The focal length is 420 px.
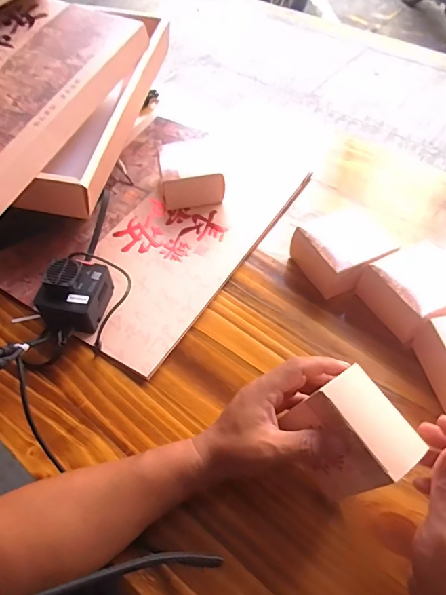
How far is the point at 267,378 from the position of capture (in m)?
0.361

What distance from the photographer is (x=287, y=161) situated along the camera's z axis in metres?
0.711

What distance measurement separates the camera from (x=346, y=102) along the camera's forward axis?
242.0 centimetres

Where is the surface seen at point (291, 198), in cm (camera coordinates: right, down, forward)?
(9.8, -14.2, 65.6)

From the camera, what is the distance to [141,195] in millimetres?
668

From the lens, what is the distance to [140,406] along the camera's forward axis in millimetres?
450

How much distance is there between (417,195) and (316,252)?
0.927 feet

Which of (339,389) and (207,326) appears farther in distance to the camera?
(207,326)

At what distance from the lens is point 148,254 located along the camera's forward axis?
59.4cm

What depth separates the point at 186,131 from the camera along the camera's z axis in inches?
30.01

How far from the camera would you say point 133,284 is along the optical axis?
0.549m

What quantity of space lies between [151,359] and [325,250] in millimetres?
243

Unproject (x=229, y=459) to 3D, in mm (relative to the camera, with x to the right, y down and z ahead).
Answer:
(5, 137, 338)

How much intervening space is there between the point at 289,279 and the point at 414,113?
7.100 ft

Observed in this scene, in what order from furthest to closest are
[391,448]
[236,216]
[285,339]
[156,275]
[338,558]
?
[236,216] → [156,275] → [285,339] → [338,558] → [391,448]

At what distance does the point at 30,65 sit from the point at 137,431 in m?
0.521

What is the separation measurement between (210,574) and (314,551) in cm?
9.9

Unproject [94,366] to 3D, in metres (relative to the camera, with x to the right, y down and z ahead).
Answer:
(-0.155, 0.085, 0.483)

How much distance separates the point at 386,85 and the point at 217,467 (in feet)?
8.772

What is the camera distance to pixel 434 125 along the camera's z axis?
89.33 inches

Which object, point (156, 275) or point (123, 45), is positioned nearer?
point (156, 275)

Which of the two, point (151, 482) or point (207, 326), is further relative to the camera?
point (207, 326)

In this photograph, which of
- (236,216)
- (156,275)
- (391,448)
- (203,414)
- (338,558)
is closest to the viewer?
(391,448)
